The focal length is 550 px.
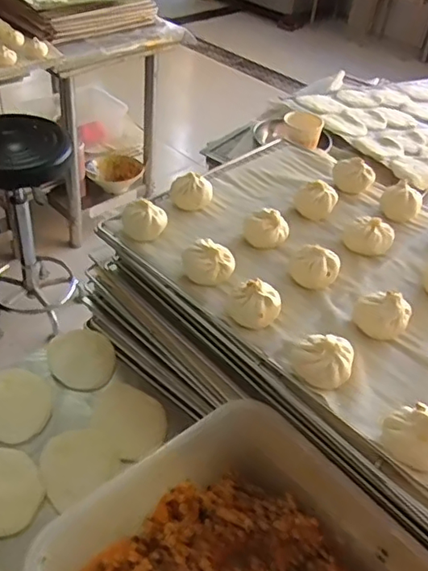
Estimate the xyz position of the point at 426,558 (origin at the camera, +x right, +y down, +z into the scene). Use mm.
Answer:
(178, 228, 482)

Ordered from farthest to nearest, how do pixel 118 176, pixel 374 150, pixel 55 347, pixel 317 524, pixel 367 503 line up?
pixel 118 176
pixel 374 150
pixel 55 347
pixel 317 524
pixel 367 503

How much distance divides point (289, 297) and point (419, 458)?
0.739 ft

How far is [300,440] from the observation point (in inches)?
21.64

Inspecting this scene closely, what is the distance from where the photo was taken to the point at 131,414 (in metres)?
0.690

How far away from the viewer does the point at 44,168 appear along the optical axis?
4.479ft

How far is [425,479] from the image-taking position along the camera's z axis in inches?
19.50

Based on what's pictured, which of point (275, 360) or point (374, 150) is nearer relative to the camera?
point (275, 360)

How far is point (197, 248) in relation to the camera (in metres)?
0.644

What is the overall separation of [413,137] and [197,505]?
0.894m

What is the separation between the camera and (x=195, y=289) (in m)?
0.650

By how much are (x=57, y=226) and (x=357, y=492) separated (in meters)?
1.741

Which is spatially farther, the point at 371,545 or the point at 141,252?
the point at 141,252

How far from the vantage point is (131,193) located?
2149 mm

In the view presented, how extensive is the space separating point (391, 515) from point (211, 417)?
183mm

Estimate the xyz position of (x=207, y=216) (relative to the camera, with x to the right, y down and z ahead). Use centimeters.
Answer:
(-0.9, -9.6, 76.5)

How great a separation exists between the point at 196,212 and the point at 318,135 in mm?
345

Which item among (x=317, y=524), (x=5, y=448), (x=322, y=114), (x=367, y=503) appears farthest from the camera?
(x=322, y=114)

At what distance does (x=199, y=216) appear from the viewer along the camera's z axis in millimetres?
767

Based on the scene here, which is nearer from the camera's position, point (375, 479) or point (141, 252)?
point (375, 479)

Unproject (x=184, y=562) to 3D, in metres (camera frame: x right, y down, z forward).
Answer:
(-0.029, 0.260, 0.530)

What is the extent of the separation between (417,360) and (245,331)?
0.604 ft

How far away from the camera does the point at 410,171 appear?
1.025 meters
